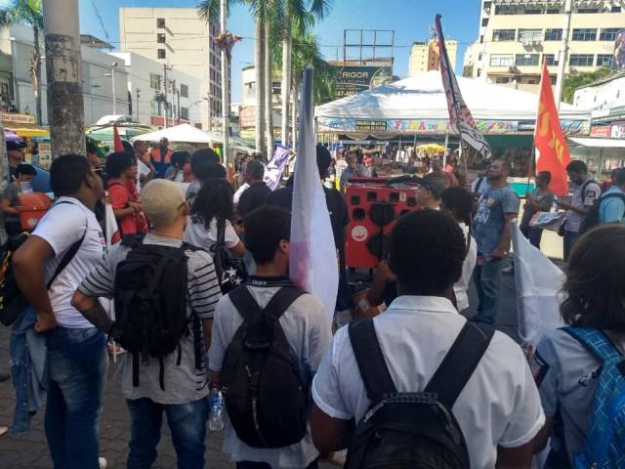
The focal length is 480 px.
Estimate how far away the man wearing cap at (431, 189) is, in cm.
402.0
